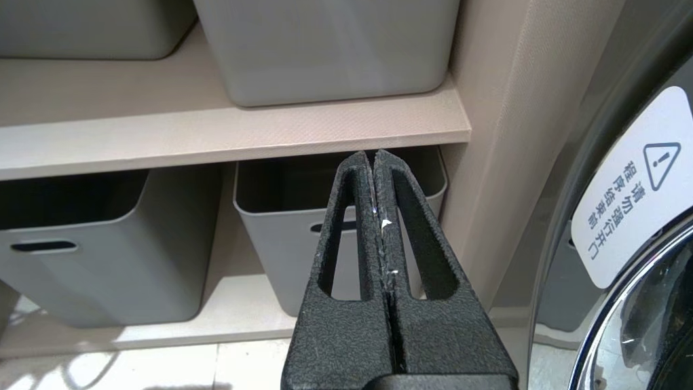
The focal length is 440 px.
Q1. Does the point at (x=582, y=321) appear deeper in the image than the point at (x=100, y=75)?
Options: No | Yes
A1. No

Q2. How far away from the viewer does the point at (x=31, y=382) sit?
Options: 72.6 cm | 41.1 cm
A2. 72.6 cm

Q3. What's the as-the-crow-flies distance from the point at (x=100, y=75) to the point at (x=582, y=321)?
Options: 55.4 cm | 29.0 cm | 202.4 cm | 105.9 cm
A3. 55.4 cm

